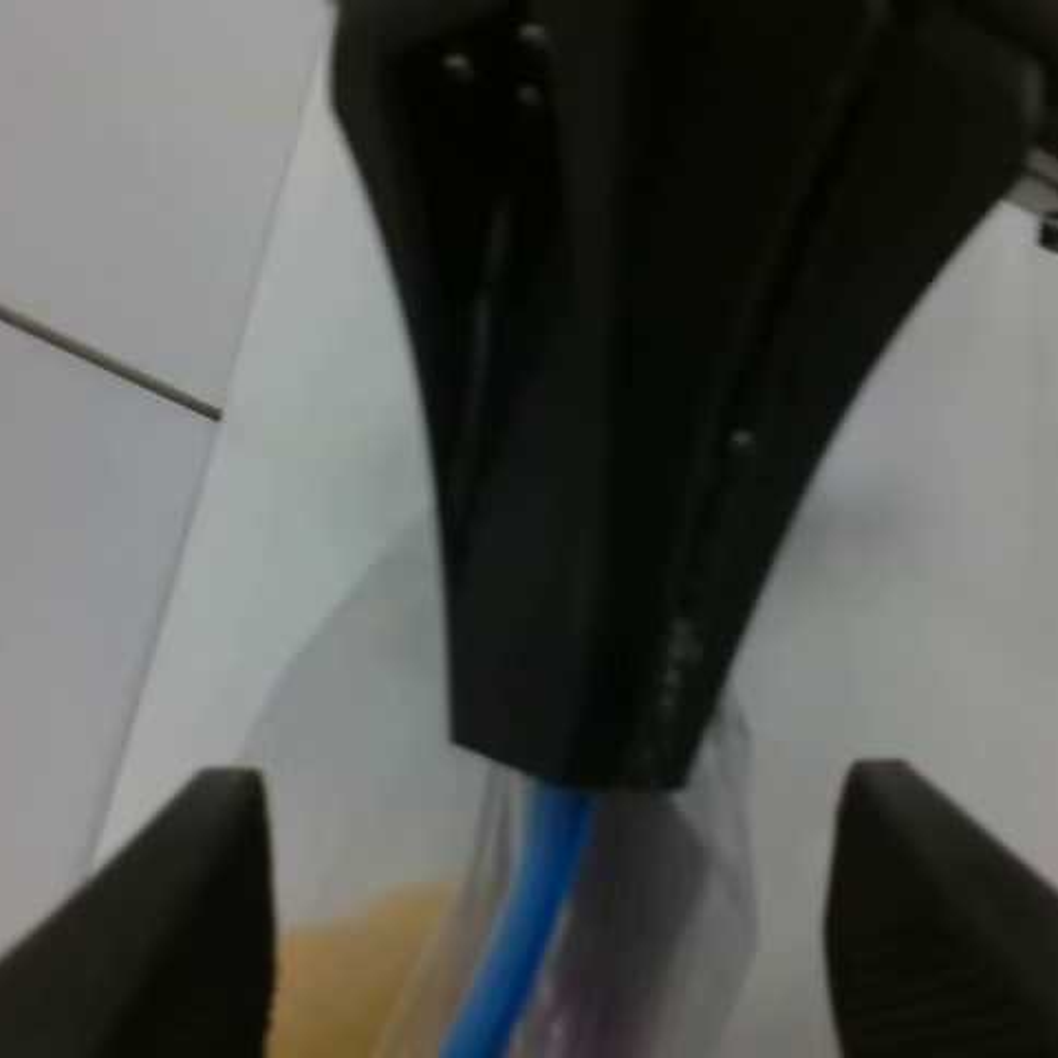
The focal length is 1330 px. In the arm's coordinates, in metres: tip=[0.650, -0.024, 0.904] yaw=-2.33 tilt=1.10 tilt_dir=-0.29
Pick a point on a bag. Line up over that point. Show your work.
Bag: at (389, 882)
Going straight down, the gripper lands: right of the picture
Offset right in the picture ~ -0.202 m
Offset up in the picture ~ 0.069 m
Picture right, in the arm's axes = (cos(yaw), sin(yaw)) = (cos(-2.33), sin(-2.33)) = (-0.688, -0.725)
Picture up, in the arm's axes = (-sin(yaw), cos(yaw)) = (0.725, -0.688)
Move = offset right * picture right + offset up * picture up = -0.202 * (-0.688, -0.725) + 0.069 * (0.725, -0.688) = (0.189, 0.099) m
Goal = tip + move = (0.650, -0.024) + (0.189, 0.099) = (0.839, 0.075) m
Distance to move = sqrt(0.189**2 + 0.099**2) = 0.213 m
Already lined up (within 0.02 m)? 0.213 >= 0.02, so no
